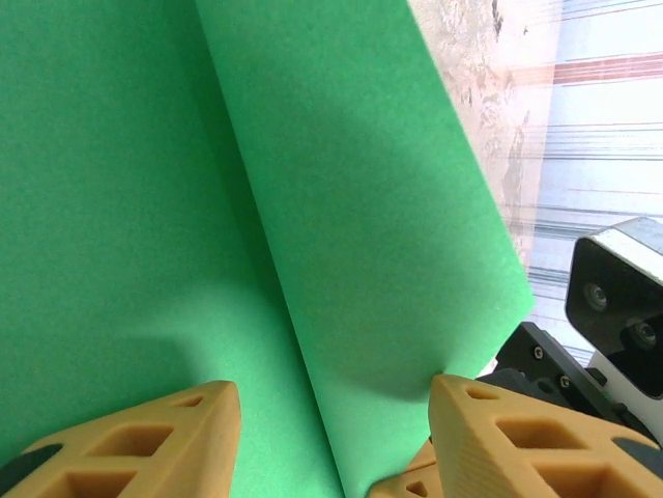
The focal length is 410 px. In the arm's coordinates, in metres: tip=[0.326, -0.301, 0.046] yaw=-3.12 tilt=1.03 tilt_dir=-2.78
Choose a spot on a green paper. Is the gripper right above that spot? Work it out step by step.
Green paper: at (404, 284)
Going straight down, the gripper lands at: (243, 364)
Error right in the picture ≈ 0.006 m
Error up in the picture ≈ 0.027 m
Picture right, in the arm's axes = (cos(yaw), sin(yaw)) = (cos(-3.12), sin(-3.12)) = (-1.000, -0.022)
Picture up, in the arm's axes = (-sin(yaw), cos(yaw)) = (0.022, -1.000)
Move = error right * picture right + error up * picture up = 0.006 * (-1.000, -0.022) + 0.027 * (0.022, -1.000) = (-0.005, -0.027) m
Goal = tip + move = (0.326, -0.301) + (-0.005, -0.027) = (0.321, -0.328) m
Distance to move = sqrt((-0.005)^2 + (-0.027)^2) = 0.027 m
Lined up (within 0.02 m)? 0.027 >= 0.02, so no
